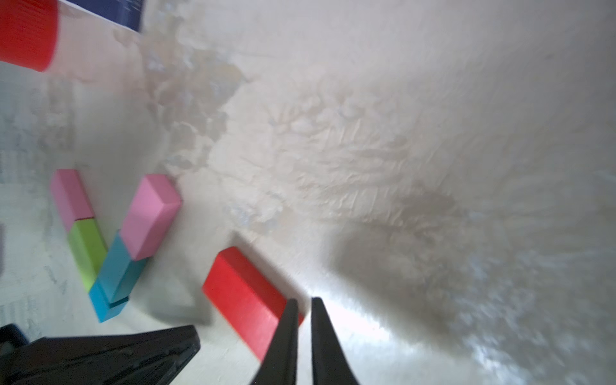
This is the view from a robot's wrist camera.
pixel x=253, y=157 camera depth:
13.2 cm.
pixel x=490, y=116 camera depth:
8.2 cm.
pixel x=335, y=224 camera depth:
11.2 cm.
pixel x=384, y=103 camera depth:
9.8 cm.
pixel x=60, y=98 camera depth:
24.9 cm.
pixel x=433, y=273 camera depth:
9.4 cm.
